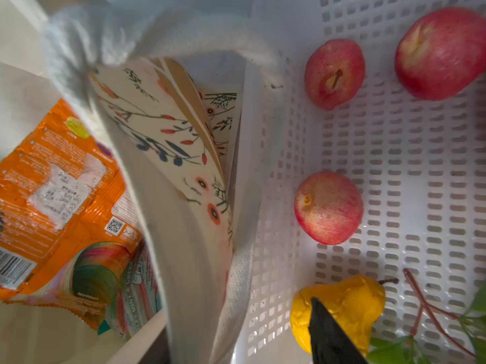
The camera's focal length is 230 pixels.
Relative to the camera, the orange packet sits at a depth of 0.167 m.
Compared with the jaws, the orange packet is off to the left.
